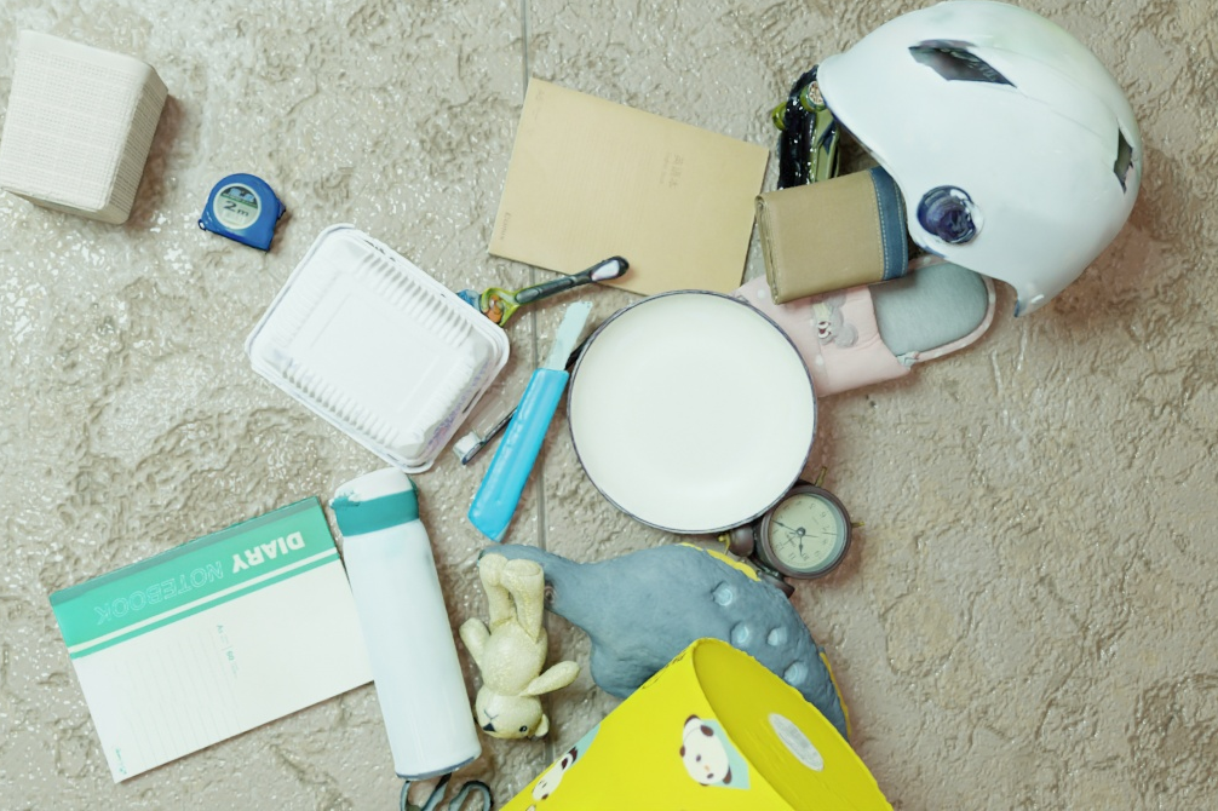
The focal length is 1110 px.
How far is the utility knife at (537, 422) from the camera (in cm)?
87.0
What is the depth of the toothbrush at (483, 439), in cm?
88.7
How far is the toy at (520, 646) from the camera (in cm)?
83.2
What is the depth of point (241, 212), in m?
0.838
